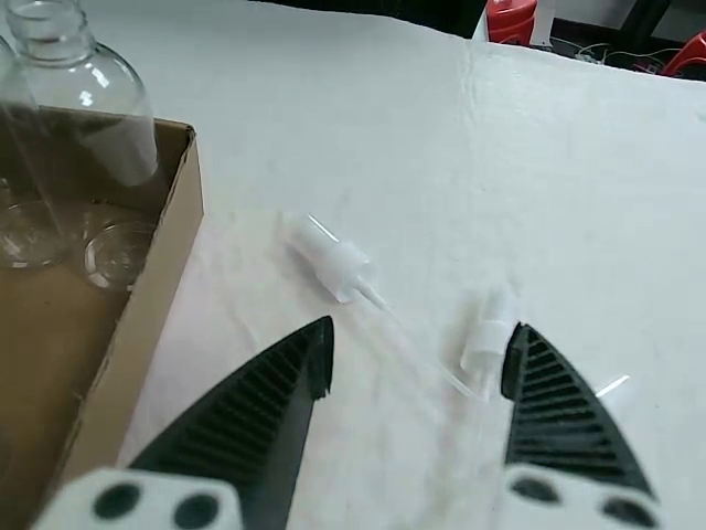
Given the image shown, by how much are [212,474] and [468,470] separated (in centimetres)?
13.3

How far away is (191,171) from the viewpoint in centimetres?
20.0

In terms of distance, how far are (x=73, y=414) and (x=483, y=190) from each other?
0.725 ft

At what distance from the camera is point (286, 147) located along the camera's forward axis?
0.278m

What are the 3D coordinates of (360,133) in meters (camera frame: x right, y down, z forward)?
(0.008, -0.074, 0.294)

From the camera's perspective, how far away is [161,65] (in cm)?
30.6

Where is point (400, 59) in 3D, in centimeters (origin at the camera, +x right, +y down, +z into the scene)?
(3.7, -13.8, 34.6)

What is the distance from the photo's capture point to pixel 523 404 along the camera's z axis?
0.341ft

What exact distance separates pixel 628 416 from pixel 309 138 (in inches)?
8.16

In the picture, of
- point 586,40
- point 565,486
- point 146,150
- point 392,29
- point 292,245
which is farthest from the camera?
point 586,40

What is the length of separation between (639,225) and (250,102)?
23.2 cm

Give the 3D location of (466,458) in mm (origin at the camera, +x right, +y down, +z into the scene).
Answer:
(45, 75, 190)

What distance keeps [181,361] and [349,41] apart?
10.02 inches

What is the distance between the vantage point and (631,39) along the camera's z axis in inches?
44.74

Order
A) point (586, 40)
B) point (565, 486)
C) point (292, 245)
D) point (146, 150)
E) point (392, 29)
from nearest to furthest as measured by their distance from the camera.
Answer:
point (565, 486) → point (146, 150) → point (292, 245) → point (392, 29) → point (586, 40)

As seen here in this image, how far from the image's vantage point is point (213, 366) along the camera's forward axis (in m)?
0.198

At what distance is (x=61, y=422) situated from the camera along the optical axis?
0.581ft

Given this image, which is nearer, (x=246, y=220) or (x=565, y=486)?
(x=565, y=486)

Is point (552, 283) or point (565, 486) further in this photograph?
point (552, 283)

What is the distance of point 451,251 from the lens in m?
0.250

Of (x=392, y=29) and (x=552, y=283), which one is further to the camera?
(x=392, y=29)

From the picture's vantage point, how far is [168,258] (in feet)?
0.622

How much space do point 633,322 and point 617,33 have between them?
3.769 feet
